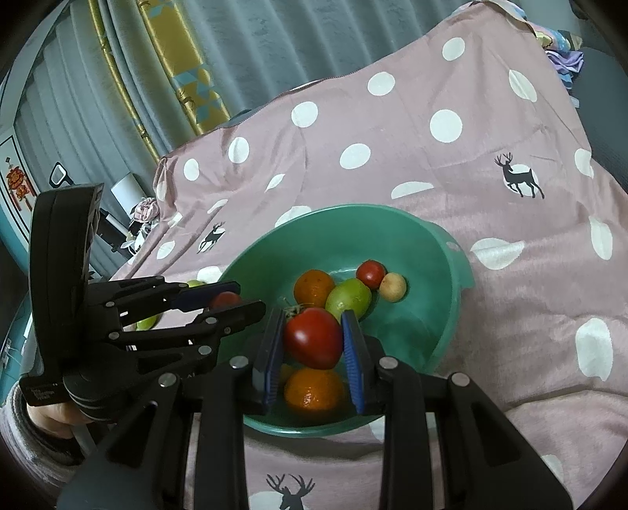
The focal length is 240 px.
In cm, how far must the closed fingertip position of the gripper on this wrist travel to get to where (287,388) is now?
7.2

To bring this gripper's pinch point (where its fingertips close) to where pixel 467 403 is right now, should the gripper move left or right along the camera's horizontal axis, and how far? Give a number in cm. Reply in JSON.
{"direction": "right", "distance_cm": 4.5}

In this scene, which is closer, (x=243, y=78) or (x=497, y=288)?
(x=497, y=288)

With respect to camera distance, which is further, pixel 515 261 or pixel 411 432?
pixel 515 261

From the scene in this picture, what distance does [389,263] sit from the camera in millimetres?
232

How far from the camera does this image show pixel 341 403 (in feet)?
0.483

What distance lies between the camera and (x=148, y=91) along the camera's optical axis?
72.8cm

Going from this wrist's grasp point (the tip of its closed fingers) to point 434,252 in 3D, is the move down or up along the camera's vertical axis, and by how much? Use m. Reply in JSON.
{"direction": "up", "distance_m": 0.039}

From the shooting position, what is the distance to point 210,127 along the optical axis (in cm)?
92.5

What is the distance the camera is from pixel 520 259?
0.183 meters

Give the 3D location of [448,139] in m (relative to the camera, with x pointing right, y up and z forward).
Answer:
(0.250, 0.220, 0.364)

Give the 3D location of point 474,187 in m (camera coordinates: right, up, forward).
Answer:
(0.243, 0.106, 0.299)

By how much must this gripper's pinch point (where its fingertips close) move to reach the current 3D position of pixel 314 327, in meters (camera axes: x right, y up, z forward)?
(-0.002, 0.005, -0.025)

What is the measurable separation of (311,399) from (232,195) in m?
0.607

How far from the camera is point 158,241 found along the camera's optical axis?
0.621 meters

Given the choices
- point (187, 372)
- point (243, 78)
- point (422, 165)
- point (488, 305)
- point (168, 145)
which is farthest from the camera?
point (168, 145)

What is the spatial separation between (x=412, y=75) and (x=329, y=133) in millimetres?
243

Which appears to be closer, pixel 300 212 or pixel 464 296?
pixel 464 296

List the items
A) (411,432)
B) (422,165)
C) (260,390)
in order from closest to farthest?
1. (411,432)
2. (260,390)
3. (422,165)

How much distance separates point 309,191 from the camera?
18.04 inches

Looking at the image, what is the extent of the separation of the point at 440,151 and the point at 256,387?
18.28 inches

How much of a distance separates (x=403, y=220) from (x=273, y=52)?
96.7cm

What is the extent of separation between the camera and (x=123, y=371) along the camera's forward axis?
7.3 centimetres

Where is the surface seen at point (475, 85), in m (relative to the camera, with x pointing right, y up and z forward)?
(0.298, 0.320, 0.287)

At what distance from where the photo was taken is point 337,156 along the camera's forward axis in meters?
0.493

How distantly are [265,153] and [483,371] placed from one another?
2.015ft

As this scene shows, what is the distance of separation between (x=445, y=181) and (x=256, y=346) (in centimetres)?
36.7
